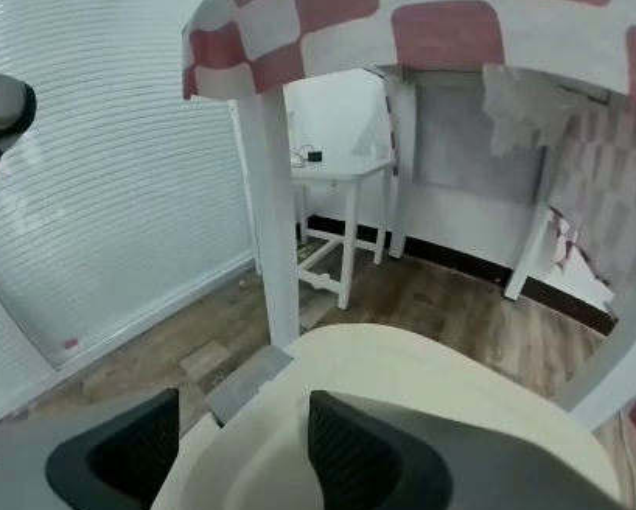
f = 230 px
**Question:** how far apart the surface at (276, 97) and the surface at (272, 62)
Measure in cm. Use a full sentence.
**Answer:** Between the surface at (276, 97) and the surface at (272, 62), the distance is 5.9 centimeters.

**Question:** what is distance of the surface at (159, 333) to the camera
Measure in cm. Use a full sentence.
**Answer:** The surface at (159, 333) appears at a camera distance of 67.3 centimeters.

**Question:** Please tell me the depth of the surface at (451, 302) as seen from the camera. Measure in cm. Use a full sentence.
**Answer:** The surface at (451, 302) has a depth from the camera of 89.2 centimeters.

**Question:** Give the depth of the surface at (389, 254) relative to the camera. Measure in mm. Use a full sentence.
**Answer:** The surface at (389, 254) appears at a camera distance of 1170 millimeters.

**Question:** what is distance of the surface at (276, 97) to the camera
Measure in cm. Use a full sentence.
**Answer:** The distance from the camera to the surface at (276, 97) is 28.4 centimeters.

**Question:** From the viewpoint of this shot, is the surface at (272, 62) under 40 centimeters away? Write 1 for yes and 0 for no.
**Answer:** 1

